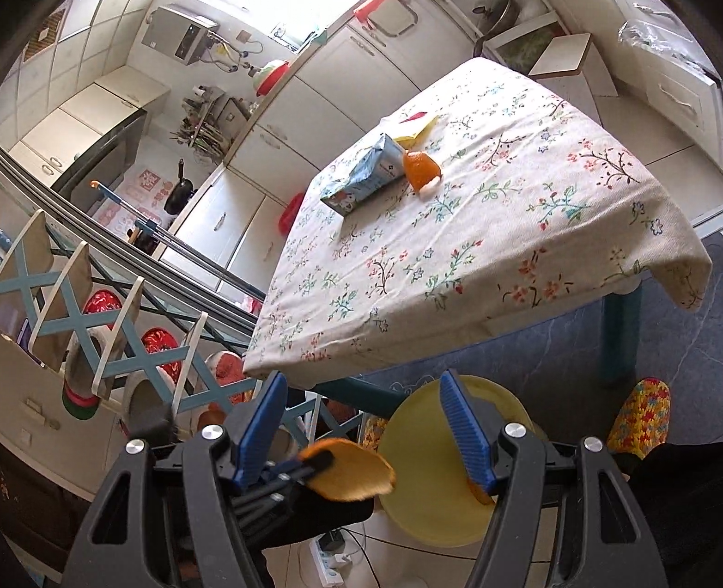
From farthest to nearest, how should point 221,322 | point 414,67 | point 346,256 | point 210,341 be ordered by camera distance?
1. point 414,67
2. point 221,322
3. point 210,341
4. point 346,256

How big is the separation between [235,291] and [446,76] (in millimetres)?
1287

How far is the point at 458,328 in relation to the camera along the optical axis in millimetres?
181

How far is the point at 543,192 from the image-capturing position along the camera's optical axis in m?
0.148

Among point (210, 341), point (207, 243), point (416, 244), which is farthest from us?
point (207, 243)

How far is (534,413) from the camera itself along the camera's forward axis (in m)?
0.428

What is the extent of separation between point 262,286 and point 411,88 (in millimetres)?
1261

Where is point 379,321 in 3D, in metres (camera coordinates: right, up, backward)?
(0.013, -0.021, -0.218)

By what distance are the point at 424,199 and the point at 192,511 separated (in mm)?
274

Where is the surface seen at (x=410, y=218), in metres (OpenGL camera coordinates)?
(0.046, 0.071, -0.258)

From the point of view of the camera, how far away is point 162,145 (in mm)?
1692

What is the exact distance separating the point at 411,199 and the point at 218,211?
1.460 m

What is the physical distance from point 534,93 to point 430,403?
0.417 m

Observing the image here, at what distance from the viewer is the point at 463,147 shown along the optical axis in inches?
9.93

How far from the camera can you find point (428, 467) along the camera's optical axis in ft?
1.295

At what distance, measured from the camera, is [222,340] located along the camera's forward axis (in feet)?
2.100

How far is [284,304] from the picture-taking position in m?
0.386

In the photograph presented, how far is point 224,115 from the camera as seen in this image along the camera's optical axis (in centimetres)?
159.4

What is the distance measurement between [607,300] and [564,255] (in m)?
0.138

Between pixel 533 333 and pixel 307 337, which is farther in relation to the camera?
pixel 533 333

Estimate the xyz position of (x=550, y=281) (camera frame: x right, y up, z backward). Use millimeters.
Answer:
(107, 8, -136)

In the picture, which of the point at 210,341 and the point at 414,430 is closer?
the point at 414,430

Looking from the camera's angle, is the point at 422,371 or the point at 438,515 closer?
the point at 438,515
